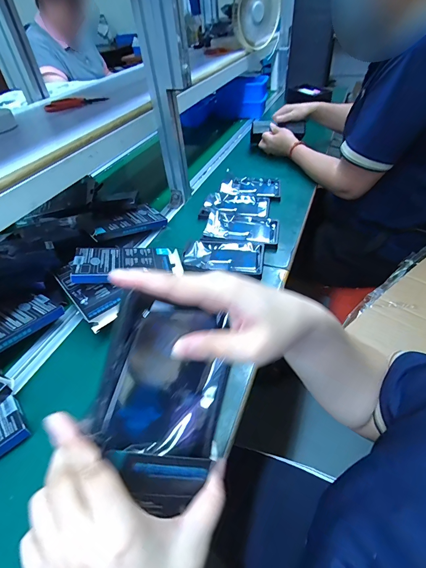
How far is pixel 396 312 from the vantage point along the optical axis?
51.1 centimetres

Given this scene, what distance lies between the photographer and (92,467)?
0.619 ft

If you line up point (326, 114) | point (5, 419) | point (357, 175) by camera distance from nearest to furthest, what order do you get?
point (5, 419), point (357, 175), point (326, 114)

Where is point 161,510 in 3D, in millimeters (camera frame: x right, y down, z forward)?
(-37, 165, 223)

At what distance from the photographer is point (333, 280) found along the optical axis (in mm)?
892

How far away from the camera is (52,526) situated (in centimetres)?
19.1

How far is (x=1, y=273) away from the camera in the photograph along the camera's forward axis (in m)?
0.519

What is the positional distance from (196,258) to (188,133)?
0.771 m

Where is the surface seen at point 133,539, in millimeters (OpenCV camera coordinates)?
(-47, 151, 181)

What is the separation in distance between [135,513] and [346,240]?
78.1cm

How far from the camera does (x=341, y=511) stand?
26.1 cm

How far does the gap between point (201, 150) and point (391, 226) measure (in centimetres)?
75.3

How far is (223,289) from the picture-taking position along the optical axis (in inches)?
8.72

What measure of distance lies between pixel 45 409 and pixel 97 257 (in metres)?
0.254

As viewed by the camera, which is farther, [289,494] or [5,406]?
[289,494]

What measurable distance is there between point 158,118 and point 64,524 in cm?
68.6

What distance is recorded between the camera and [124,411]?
0.216 m

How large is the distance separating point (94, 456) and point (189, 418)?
0.076 m

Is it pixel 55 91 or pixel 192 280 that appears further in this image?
pixel 55 91

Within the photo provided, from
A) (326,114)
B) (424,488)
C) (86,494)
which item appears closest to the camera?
(86,494)

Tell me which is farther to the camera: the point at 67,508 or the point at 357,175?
the point at 357,175

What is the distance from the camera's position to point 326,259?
2.771ft

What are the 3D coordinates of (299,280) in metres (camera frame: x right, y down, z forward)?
(0.268, -0.011, 0.946)
